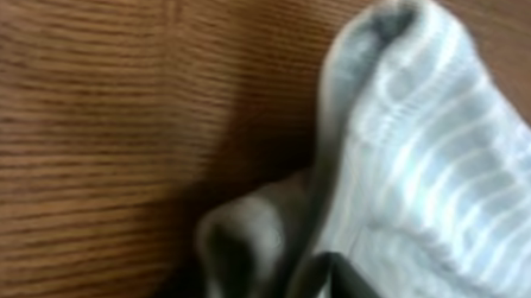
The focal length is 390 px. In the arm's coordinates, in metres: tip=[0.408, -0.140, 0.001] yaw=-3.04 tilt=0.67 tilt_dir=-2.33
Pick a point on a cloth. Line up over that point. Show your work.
Cloth: at (438, 195)
Spot straight below the gripper: (263, 270)
Offset right in the picture ≈ 0.069 m
Offset up in the picture ≈ 0.013 m
Picture right, in the arm's axes = (cos(yaw), sin(yaw)) = (cos(-3.04), sin(-3.04)) = (-0.995, -0.101)
Picture up, in the arm's axes = (-sin(yaw), cos(yaw)) = (0.101, -0.995)
Move = offset right * picture right + offset up * picture up = 0.069 * (-0.995, -0.101) + 0.013 * (0.101, -0.995) = (-0.067, -0.020) m
Target = tip + move = (0.408, -0.140) + (-0.067, -0.020) = (0.341, -0.160) m
Distance to move = sqrt((-0.067)^2 + (-0.020)^2) = 0.070 m
Lined up before moving (within 0.02 m)? 0.070 >= 0.02, so no
